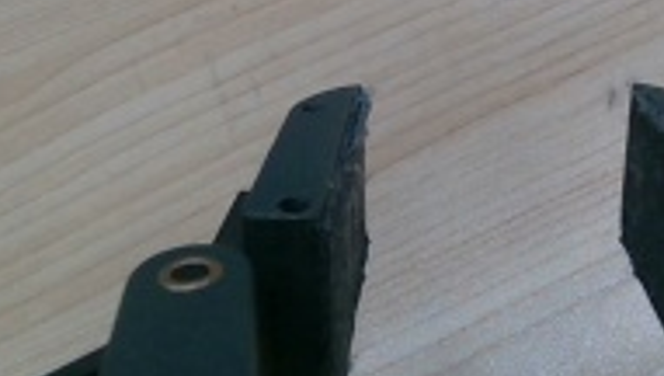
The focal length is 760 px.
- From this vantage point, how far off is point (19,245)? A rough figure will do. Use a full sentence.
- The camera is separated from point (19,245) by 19 cm.
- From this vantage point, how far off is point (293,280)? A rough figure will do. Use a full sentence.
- The camera is separated from point (293,280) by 8 cm.
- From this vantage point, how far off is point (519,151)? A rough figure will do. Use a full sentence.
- The camera is separated from point (519,151) by 17 cm.
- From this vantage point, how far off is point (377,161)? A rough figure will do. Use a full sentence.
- The camera is separated from point (377,161) by 18 cm.
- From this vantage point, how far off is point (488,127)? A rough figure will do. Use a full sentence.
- The camera is separated from point (488,127) by 17 cm.
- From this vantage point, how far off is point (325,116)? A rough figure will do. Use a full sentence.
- The camera is separated from point (325,116) by 10 cm.
